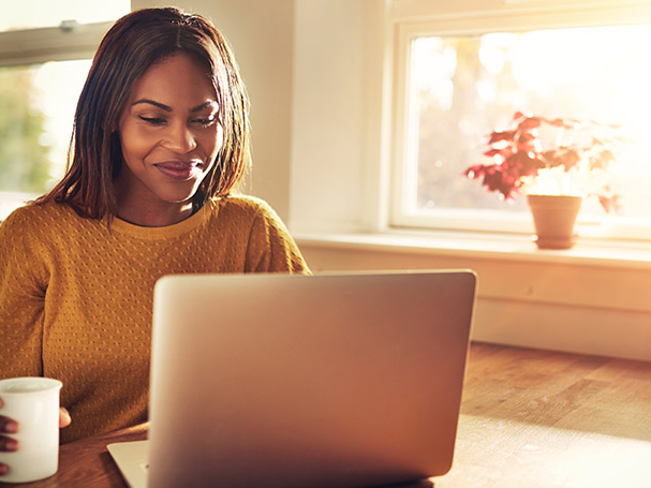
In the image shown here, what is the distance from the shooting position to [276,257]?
1411mm

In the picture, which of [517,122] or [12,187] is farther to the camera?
[12,187]

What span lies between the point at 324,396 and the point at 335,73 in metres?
1.64

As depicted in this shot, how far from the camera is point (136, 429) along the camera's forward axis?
1019mm

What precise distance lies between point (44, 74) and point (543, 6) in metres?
1.87

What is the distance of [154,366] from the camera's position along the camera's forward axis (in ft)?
2.20

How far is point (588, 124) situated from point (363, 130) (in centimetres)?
62

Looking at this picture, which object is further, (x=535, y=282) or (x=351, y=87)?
(x=351, y=87)

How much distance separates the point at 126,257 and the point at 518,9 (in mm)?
1319

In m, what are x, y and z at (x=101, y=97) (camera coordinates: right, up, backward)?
(-0.32, 0.21, -1.21)

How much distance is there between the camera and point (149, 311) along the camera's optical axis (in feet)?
4.05

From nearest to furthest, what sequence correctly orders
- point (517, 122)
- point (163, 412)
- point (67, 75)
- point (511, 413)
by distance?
point (163, 412)
point (511, 413)
point (517, 122)
point (67, 75)

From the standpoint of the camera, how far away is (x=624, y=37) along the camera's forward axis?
2.01 metres

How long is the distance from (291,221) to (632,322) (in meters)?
0.93

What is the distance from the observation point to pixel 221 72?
1249mm

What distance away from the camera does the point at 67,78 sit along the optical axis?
118 inches

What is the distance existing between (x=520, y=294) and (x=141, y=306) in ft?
3.00

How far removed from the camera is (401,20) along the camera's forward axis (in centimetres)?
226

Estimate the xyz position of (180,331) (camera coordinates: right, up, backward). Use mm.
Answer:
(-116, -71, -670)

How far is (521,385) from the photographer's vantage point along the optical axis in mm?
1372

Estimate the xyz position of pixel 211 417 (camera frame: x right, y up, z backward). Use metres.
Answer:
(-0.09, -0.15, -0.70)

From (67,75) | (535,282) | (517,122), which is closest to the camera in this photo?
(535,282)

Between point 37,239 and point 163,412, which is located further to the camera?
point 37,239
